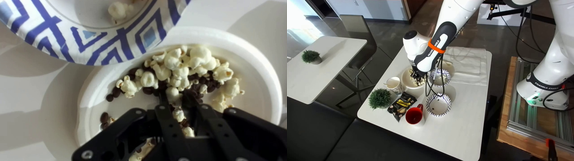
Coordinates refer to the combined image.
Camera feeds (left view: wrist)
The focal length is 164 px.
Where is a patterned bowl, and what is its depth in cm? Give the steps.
Position in the image: (123, 45)
Edges: (13, 32), (168, 32)
Apparent span = 168 - 13 = 155 px
Actual span ≈ 10.9 cm
Distance from the camera = focal length × actual span / apparent span = 164 × 10.9 / 155 = 11.5 cm
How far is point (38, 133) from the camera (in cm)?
19.8
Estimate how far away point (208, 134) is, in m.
0.098
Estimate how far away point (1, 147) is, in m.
0.206
